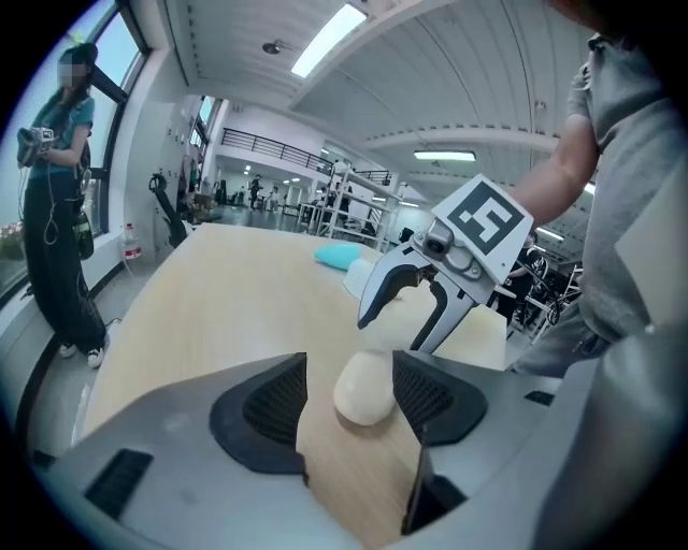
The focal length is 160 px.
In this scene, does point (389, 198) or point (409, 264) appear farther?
point (389, 198)

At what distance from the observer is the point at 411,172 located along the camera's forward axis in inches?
168.95

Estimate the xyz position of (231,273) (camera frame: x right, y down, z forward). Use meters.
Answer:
(-0.244, -0.003, 0.299)

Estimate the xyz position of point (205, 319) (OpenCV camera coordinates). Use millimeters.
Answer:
(-186, 59, 169)

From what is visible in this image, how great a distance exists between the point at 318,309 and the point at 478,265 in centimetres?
24.6

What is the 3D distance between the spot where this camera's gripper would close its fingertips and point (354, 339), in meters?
0.136

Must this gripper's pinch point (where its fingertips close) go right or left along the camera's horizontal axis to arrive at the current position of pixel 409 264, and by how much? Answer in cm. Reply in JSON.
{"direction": "right", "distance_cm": 6.1}

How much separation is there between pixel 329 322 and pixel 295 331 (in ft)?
0.202

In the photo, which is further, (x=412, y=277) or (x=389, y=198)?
(x=389, y=198)

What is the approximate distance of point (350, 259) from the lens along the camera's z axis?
494 mm

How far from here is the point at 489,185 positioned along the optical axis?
0.388ft

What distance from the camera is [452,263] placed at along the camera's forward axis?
0.147 metres

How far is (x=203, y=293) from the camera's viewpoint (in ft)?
0.685

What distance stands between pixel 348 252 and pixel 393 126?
3.393 meters

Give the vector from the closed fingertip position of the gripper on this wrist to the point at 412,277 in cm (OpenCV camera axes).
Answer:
(7.5, -5.0, 9.3)

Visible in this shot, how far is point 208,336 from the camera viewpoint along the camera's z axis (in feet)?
0.488

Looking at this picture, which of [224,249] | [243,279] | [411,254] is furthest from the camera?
[224,249]

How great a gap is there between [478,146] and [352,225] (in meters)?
3.170

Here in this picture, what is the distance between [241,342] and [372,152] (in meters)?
4.710

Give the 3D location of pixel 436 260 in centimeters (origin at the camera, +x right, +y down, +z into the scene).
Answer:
(9.5, -1.6, 16.2)

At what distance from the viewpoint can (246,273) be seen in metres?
0.320

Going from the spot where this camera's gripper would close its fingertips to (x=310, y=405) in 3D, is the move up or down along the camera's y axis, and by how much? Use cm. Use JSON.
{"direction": "down", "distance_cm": 7.9}

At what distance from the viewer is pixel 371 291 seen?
7.42 inches

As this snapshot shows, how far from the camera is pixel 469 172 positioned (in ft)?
9.504

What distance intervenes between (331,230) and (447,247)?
3663 millimetres

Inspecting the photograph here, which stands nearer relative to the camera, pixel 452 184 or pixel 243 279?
pixel 243 279

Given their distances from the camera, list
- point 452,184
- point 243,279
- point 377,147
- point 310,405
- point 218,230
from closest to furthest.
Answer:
point 310,405 → point 243,279 → point 218,230 → point 377,147 → point 452,184
